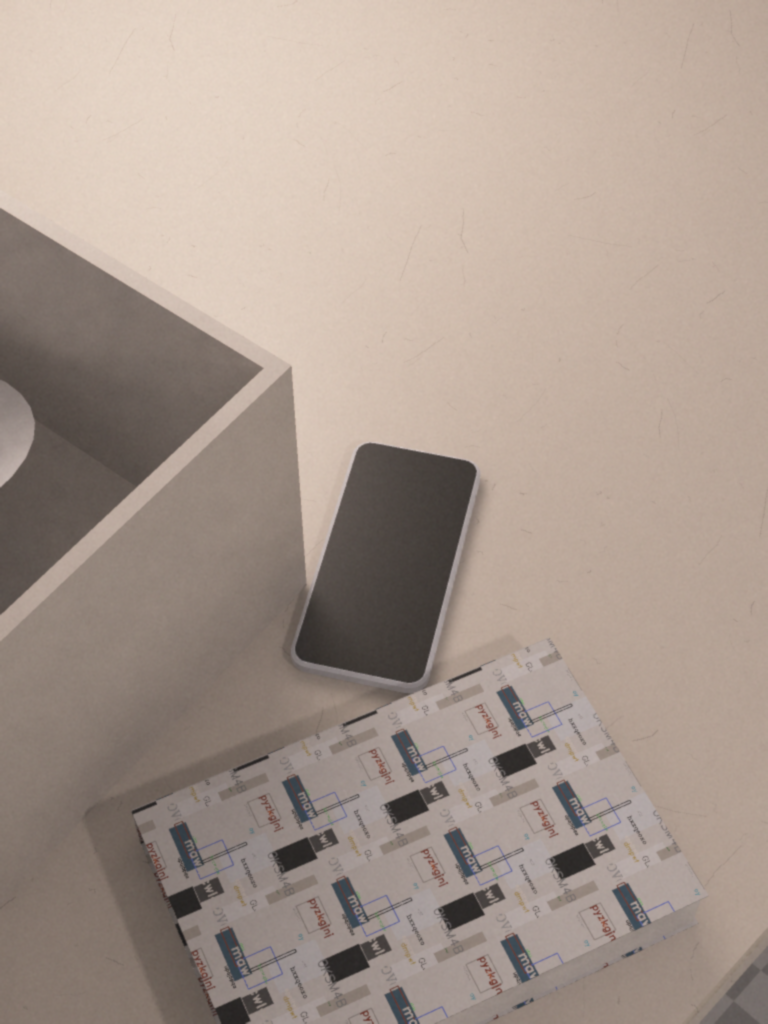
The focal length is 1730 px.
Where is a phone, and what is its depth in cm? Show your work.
Position in the image: (387, 568)
Edges: (322, 549), (453, 583)
Span in pixels = sqrt((453 - 322)^2 + (583 - 549)^2) = 135 px
Actual span: about 6.9 cm
Distance = focal length * actual span / span in pixels = 1730 * 6.9 / 135 = 88.4 cm
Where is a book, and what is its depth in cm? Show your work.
Position in the image: (421, 859)
Edges: (192, 965), (637, 780)
Span in pixels = sqrt((637 - 192)^2 + (965 - 780)^2) = 482 px
Actual span: about 21.2 cm
Distance = focal length * actual span / span in pixels = 1730 * 21.2 / 482 = 76.1 cm
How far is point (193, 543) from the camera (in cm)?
74.6
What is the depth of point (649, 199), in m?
1.035
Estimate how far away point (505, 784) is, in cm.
77.4
